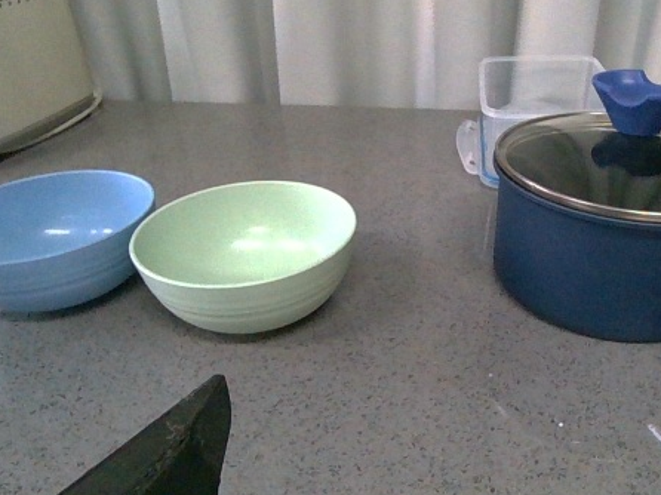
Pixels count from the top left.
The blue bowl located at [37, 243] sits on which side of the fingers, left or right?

Left

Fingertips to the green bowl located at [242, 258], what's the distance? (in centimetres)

~34.7 cm

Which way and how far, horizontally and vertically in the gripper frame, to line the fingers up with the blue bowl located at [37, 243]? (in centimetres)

Left: 28.4 cm / down: 13.6 cm

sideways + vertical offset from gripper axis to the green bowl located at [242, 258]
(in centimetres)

Left: 13.1 cm / down: 14.1 cm

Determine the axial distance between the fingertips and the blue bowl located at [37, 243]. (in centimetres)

~30.1 cm

